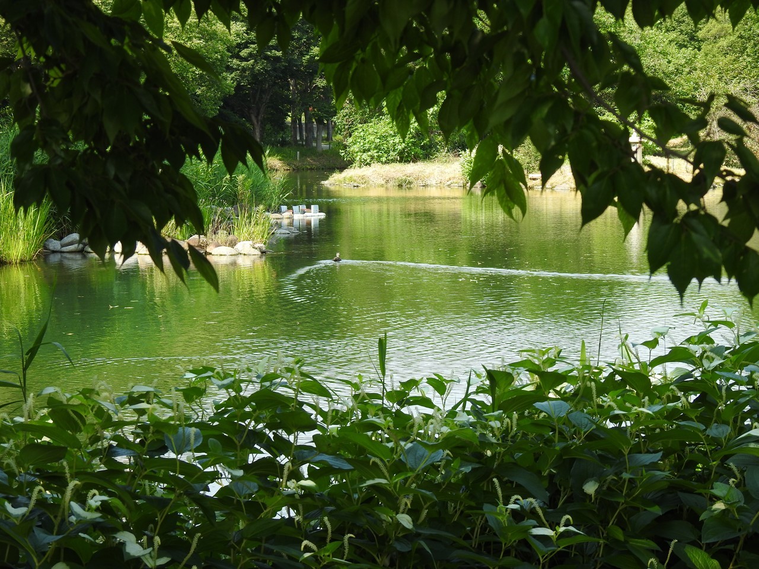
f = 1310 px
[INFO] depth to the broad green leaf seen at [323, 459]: 2.56 m
